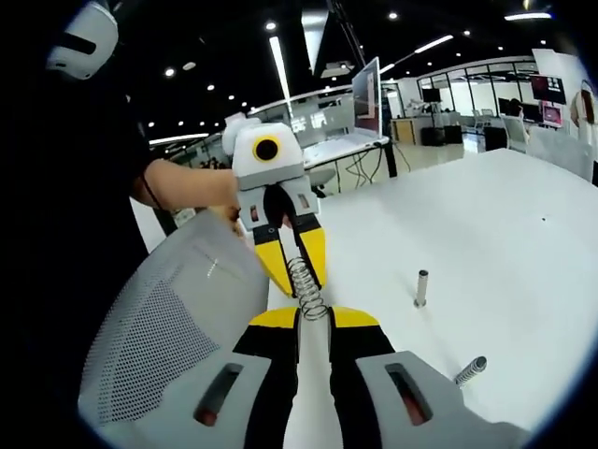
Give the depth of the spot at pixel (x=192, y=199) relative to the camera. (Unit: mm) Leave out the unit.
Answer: 292
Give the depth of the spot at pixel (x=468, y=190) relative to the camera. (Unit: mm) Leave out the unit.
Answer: 397
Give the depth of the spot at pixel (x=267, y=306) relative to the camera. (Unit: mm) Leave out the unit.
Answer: 293
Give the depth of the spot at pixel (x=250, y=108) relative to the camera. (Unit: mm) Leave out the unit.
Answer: 4773
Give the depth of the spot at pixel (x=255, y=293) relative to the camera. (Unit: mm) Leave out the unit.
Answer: 316
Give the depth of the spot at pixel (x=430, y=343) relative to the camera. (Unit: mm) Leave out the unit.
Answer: 155
